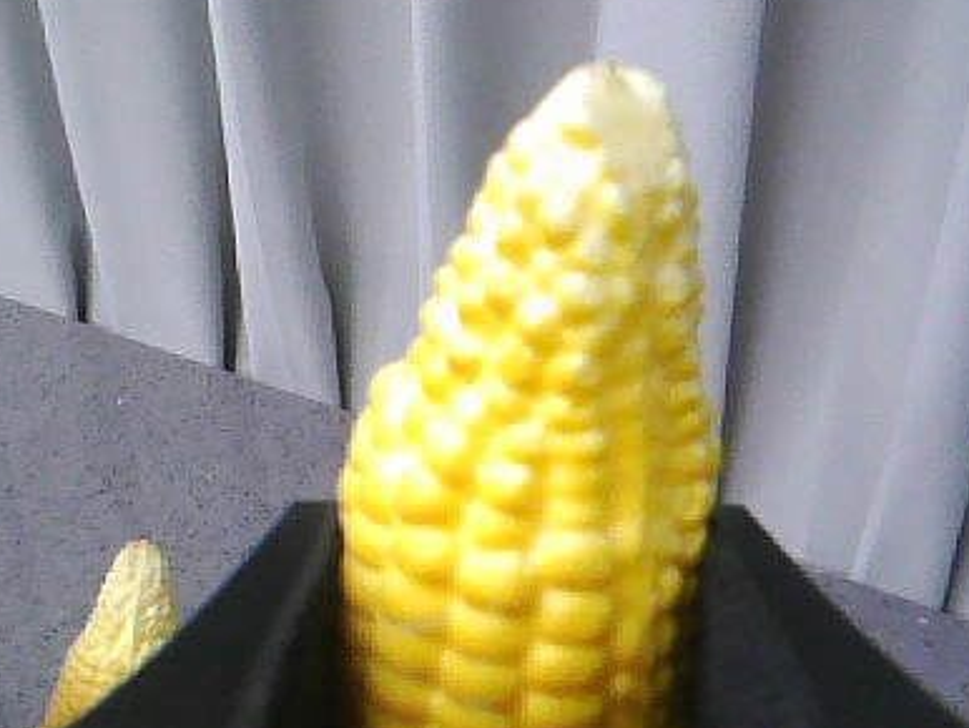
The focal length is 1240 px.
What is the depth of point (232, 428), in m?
0.79
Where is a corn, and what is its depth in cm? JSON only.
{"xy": [530, 473], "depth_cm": 9.4}
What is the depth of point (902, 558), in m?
0.65
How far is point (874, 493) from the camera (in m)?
0.64
